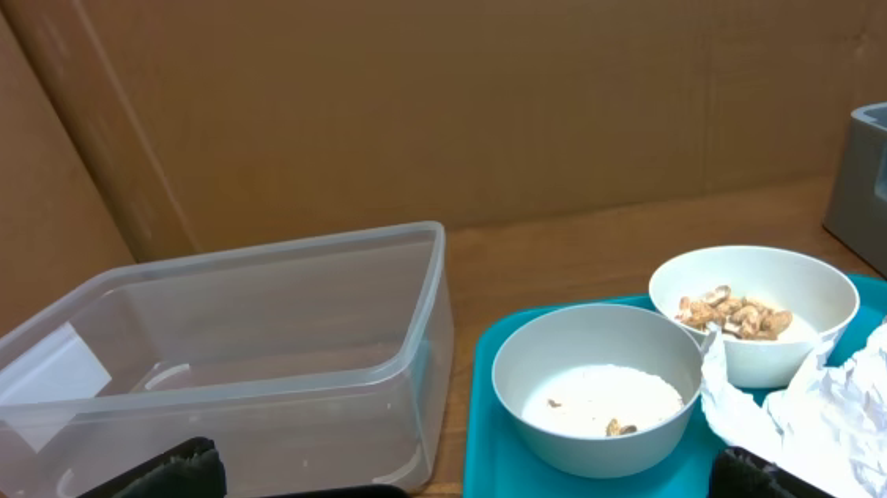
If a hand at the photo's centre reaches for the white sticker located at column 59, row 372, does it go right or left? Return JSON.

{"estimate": "left"}

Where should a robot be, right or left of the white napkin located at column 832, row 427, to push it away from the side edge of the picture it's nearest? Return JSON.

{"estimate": "right"}

